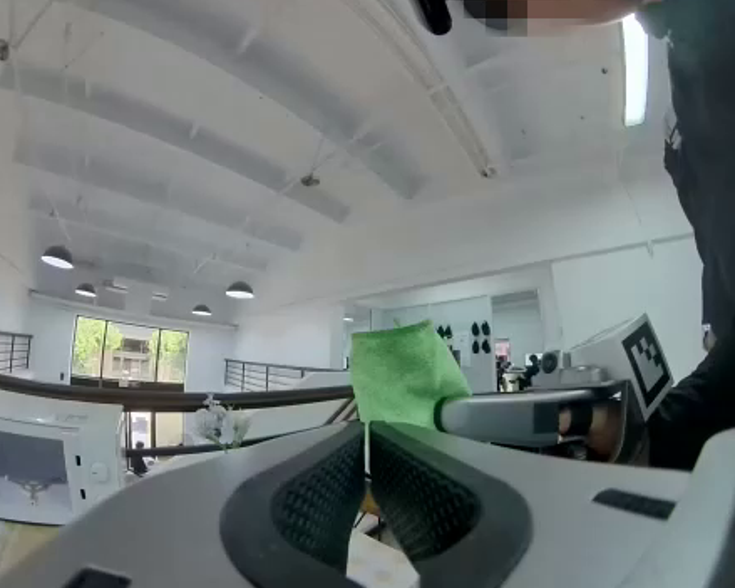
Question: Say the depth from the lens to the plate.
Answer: I can't spot any plate.

